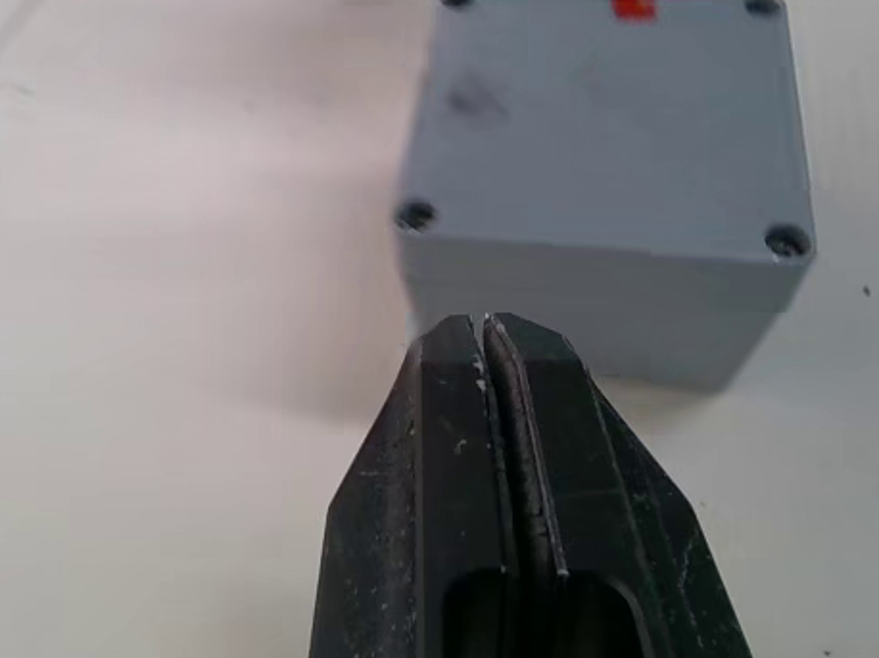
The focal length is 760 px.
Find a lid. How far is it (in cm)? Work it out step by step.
Pixel: (609, 121)
Opposite edges: (413, 133), (799, 124)
Apparent size = sqrt((799 - 413)^2 + (133 - 124)^2) = 386 px
Real size ≈ 7.1 cm
Depth = focal length * real size / apparent size = 760 * 7.1 / 386 = 14.0 cm
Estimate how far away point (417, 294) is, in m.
0.151
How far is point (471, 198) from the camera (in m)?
0.133
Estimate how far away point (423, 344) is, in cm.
8.0
